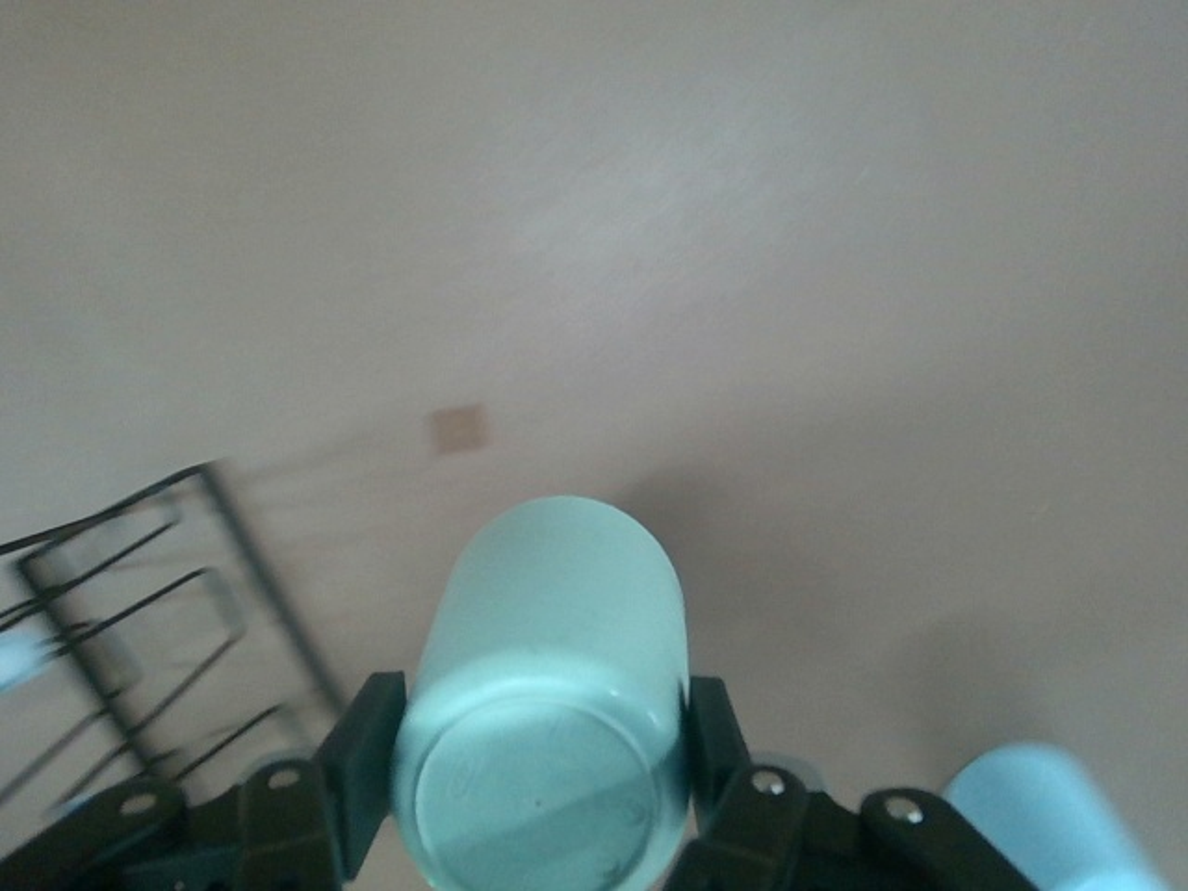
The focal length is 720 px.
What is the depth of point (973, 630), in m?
0.37
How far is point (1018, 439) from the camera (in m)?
0.36
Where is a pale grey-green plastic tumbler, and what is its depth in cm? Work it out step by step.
Position in the image: (539, 769)
Edges: (411, 694), (685, 694)
Span in the image = 685 − 411 = 274 px
True span ≈ 5.3 cm
Depth = focal length × true span ÷ span in the image = 720 × 5.3 ÷ 274 = 13.9 cm
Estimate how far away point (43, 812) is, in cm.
43.3
